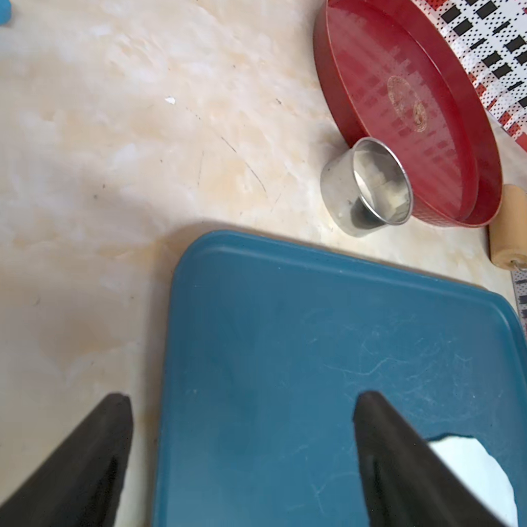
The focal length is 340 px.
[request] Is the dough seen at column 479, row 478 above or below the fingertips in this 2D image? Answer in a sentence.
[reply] The dough seen at column 479, row 478 appears below the fingertips in the 2D image.
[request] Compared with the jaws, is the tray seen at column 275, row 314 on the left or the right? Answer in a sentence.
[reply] With the gripper as reference, the tray seen at column 275, row 314 sits to the right.
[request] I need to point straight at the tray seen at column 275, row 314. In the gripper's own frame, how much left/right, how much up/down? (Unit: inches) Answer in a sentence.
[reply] The sideways and vertical offset from the gripper's axis to the tray seen at column 275, row 314 is 0.9 inches right and 2.3 inches down.
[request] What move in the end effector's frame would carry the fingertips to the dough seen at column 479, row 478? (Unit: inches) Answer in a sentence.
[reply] In the end effector's own frame, reaching the dough seen at column 479, row 478 takes a move of 7.1 inches right, 7.6 inches down and 3.4 inches forward.
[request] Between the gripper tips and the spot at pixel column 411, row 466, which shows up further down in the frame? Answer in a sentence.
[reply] In the frame, the spot at pixel column 411, row 466 appears further down.
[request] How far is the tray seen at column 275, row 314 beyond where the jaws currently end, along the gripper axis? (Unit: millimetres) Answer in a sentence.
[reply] The tray seen at column 275, row 314 lies ahead of the gripper tips, along the gripper axis, by 102 millimetres.
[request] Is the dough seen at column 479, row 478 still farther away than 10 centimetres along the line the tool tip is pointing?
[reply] nope
